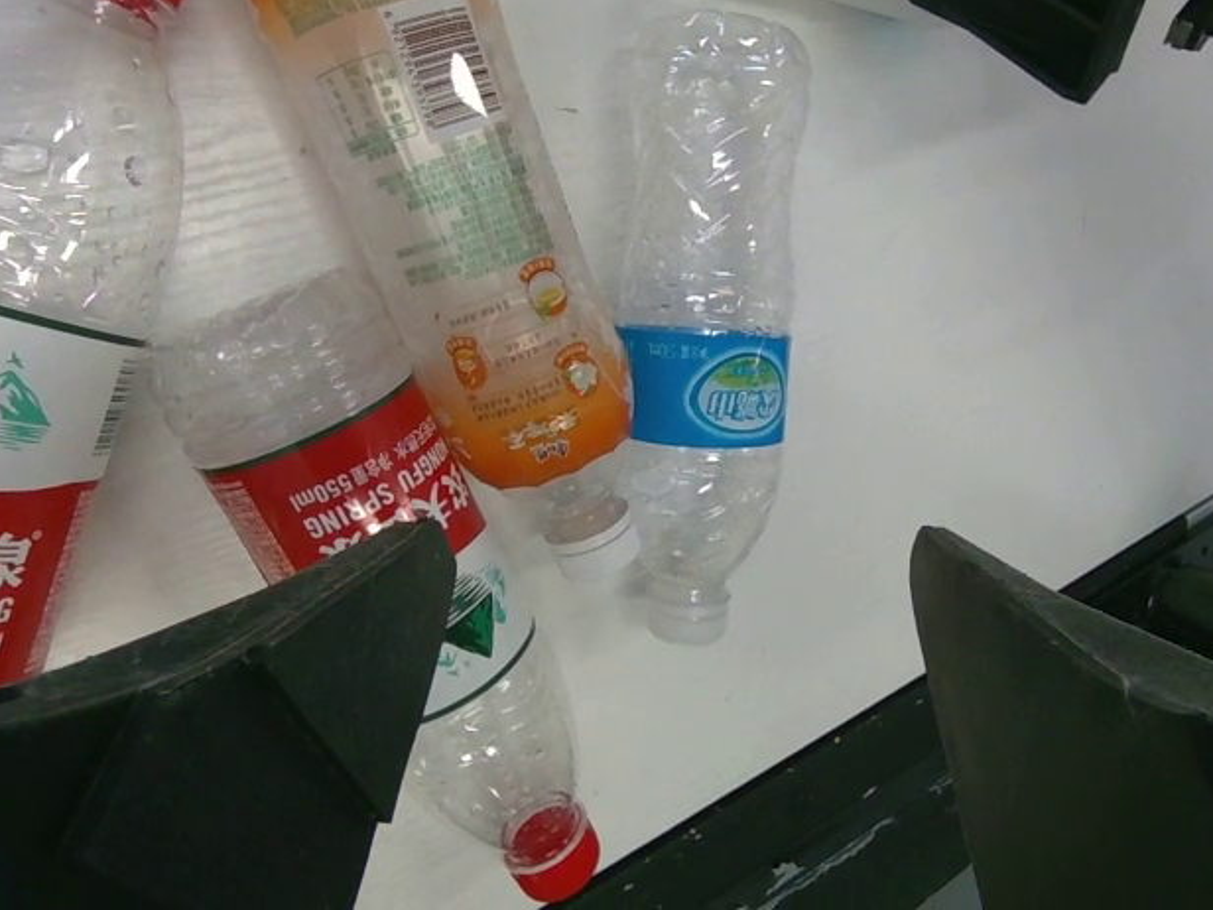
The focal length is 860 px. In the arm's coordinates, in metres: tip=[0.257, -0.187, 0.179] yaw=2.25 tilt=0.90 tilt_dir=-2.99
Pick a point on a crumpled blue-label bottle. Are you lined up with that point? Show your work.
Crumpled blue-label bottle: pixel (703, 390)
Spot straight below the gripper: (464, 447)
Gap right in the picture ≈ 0.080 m
Gap up in the picture ≈ 0.014 m
Picture right, in the arm's axes = (cos(yaw), sin(yaw)) = (cos(2.25), sin(2.25)) = (-0.628, 0.778)
Picture up, in the arm's axes = (-sin(yaw), cos(yaw)) = (-0.778, -0.628)
Move = gap right × picture right + gap up × picture up = 0.080 × (-0.628, 0.778) + 0.014 × (-0.778, -0.628) = (-0.061, 0.053) m
New position = tip + move = (0.257, -0.187) + (-0.061, 0.053) = (0.196, -0.134) m
Distance to move = √((-0.061)² + 0.053²) = 0.081 m
Lined up (within 0.02 m)? 0.081 ≥ 0.02, so no
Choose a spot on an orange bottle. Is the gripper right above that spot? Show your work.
Orange bottle: pixel (451, 223)
Spot straight below the gripper: (464, 447)
Gap right in the picture ≈ -0.005 m
Gap up in the picture ≈ 0.064 m
Picture right, in the arm's axes = (cos(yaw), sin(yaw)) = (cos(2.25), sin(2.25)) = (-0.628, 0.778)
Picture up, in the arm's axes = (-sin(yaw), cos(yaw)) = (-0.778, -0.628)
Move = gap right × picture right + gap up × picture up = -0.005 × (-0.628, 0.778) + 0.064 × (-0.778, -0.628) = (-0.047, -0.044) m
New position = tip + move = (0.257, -0.187) + (-0.047, -0.044) = (0.210, -0.231) m
Distance to move = √((-0.047)² + (-0.044)²) = 0.064 m
Lined up (within 0.02 m)? 0.064 ≥ 0.02, so no
